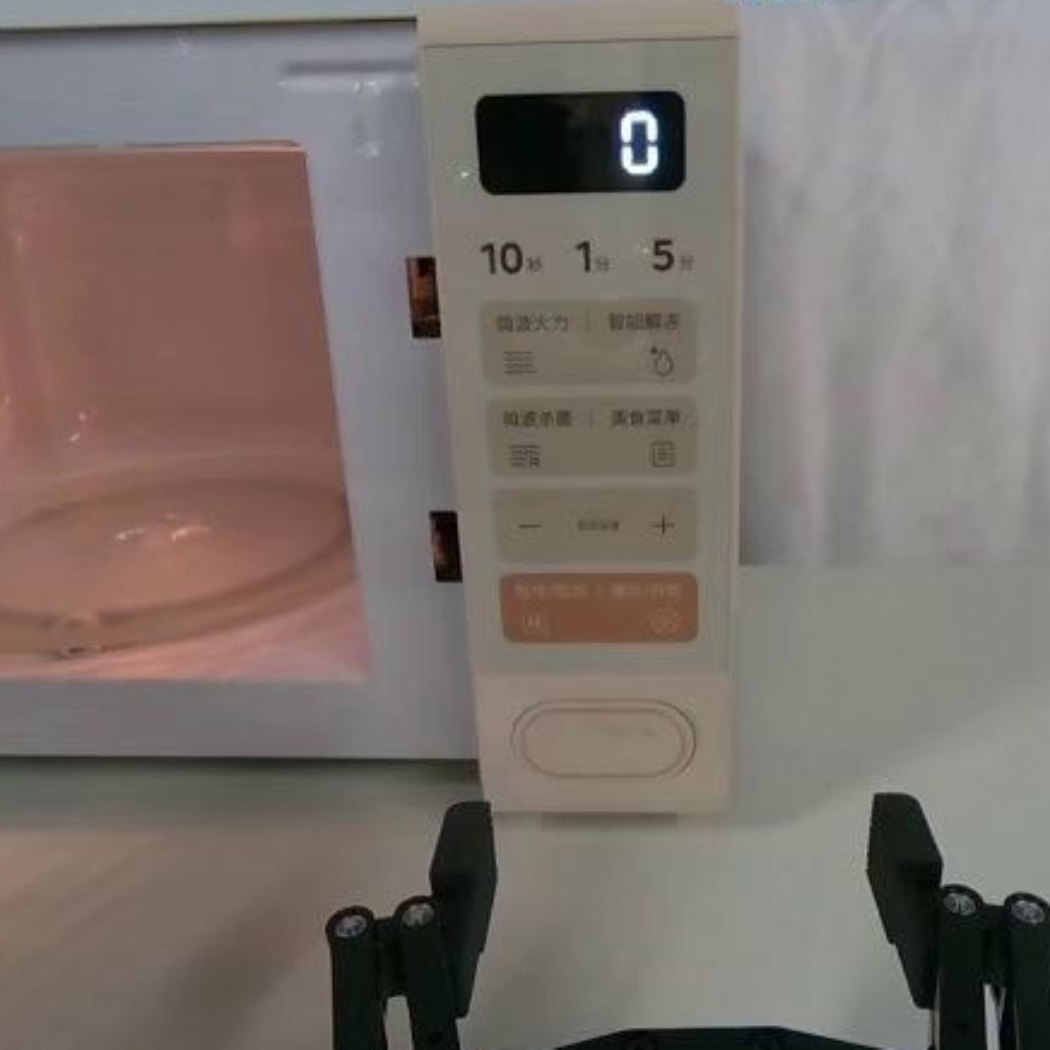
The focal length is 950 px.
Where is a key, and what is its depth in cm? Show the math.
Pixel: (596, 610)
Edge pixels: (502, 608), (697, 608)
Size in the image = 697 - 502 = 195 px
True size ≈ 5.8 cm
Distance = focal length · true size / size in the image = 950 · 5.8 / 195 = 28.3 cm
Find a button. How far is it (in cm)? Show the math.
Pixel: (603, 740)
Edge pixels: (511, 739), (694, 739)
Size in the image = 694 - 511 = 183 px
True size ≈ 5.7 cm
Distance = focal length · true size / size in the image = 950 · 5.7 / 183 = 29.6 cm
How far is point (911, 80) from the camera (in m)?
0.52
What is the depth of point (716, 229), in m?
0.24
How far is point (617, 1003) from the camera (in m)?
0.25
